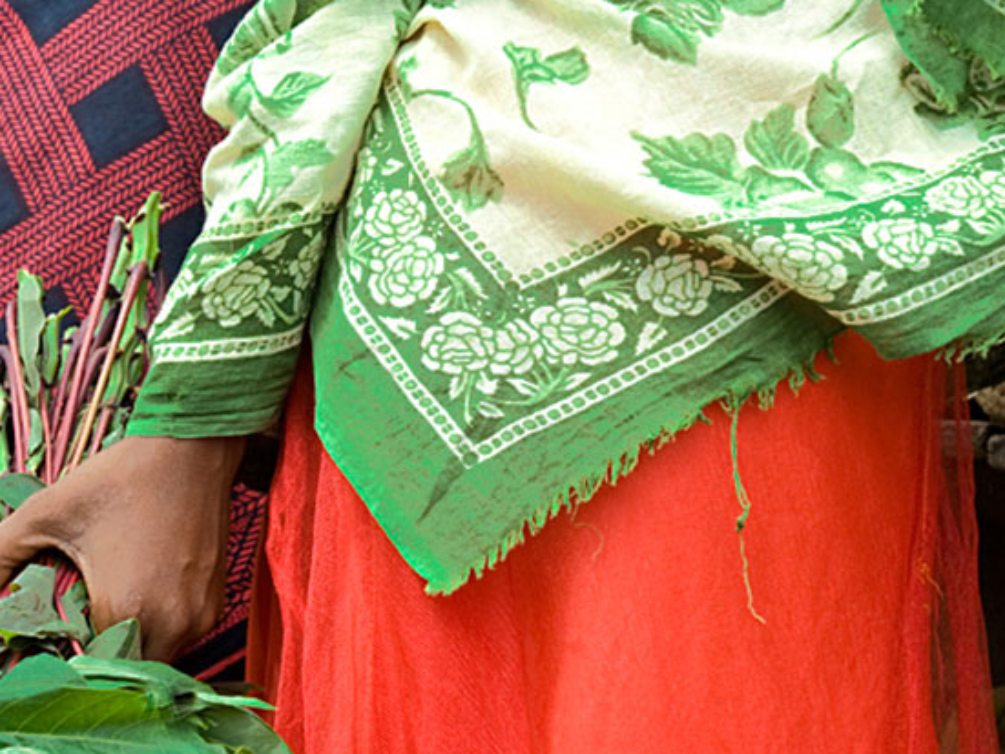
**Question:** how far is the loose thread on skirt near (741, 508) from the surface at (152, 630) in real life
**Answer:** 24.6 centimeters

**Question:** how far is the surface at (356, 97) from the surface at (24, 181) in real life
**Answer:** 38.0 centimeters

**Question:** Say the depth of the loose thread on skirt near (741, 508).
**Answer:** 122.7 centimeters

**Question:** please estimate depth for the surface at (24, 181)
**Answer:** 159.3 centimeters

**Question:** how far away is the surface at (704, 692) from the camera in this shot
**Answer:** 122.1 centimeters

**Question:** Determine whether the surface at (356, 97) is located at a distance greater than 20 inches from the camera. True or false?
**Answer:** true

